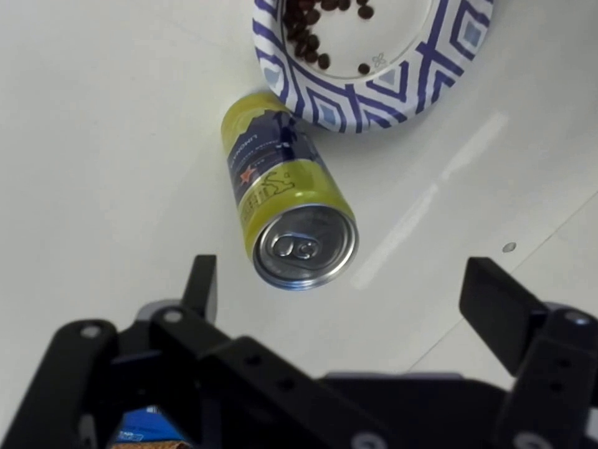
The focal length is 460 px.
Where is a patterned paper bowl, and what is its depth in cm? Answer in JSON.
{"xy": [416, 42], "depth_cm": 32.0}
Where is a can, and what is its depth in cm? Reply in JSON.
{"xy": [294, 211], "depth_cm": 21.4}
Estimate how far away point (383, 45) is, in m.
0.320
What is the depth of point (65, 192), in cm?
35.0
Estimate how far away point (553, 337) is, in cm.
10.3
